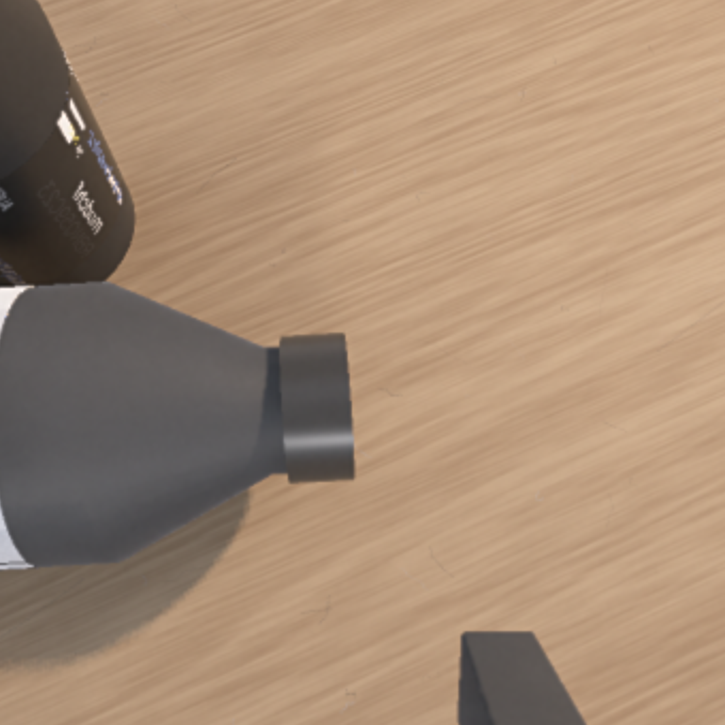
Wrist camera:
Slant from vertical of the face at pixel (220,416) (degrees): 59
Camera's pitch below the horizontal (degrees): 73
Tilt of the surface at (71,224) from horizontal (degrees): 90
